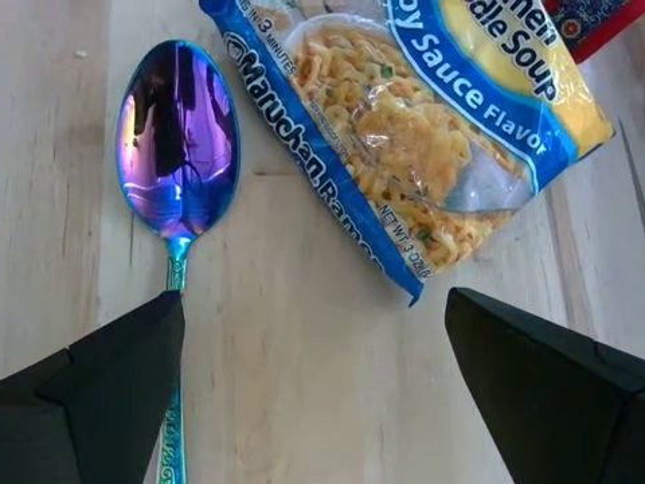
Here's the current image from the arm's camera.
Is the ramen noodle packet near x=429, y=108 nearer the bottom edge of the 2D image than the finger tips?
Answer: no
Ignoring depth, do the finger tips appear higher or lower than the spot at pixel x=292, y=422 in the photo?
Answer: higher
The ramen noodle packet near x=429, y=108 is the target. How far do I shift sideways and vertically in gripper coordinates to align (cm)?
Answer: 3.8 centimeters to the right and 4.5 centimeters up
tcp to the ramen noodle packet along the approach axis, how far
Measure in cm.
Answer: 5.8 centimeters
